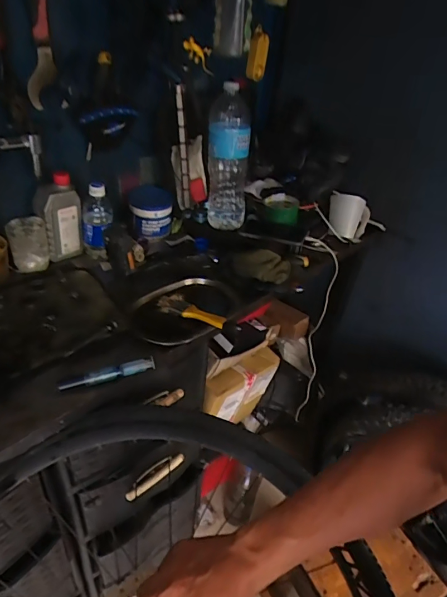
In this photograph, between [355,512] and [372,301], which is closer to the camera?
[355,512]

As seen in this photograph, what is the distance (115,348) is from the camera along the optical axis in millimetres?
711

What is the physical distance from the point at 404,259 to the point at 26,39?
3.022 ft

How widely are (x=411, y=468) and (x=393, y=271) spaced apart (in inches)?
30.43

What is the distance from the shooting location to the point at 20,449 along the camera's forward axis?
565 mm

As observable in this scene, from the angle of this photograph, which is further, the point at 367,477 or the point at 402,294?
the point at 402,294

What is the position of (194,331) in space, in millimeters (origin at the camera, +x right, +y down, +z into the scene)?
(-52, 60, 768)

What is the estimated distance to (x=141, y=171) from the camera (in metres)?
0.996

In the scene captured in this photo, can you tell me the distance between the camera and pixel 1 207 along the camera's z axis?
80.6cm

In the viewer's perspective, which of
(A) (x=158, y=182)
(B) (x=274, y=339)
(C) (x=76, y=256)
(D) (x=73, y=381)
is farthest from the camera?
(B) (x=274, y=339)

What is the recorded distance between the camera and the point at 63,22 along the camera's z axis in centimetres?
72.4

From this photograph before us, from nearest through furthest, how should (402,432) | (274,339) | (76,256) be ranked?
(402,432)
(76,256)
(274,339)

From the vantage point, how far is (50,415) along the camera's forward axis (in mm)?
603

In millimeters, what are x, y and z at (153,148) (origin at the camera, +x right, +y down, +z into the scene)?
(-159, -341, 963)

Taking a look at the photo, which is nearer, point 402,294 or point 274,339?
point 402,294

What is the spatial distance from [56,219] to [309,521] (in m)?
0.703

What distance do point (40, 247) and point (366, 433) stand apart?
3.091 feet

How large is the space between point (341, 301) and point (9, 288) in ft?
2.738

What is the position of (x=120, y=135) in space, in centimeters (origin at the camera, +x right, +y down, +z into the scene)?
(-22.7, -36.0, 93.2)

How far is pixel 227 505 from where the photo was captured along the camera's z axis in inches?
52.52

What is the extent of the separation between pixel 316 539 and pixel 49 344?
0.501 m

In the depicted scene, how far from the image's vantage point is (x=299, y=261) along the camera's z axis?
960 mm

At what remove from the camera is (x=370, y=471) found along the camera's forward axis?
1.364ft
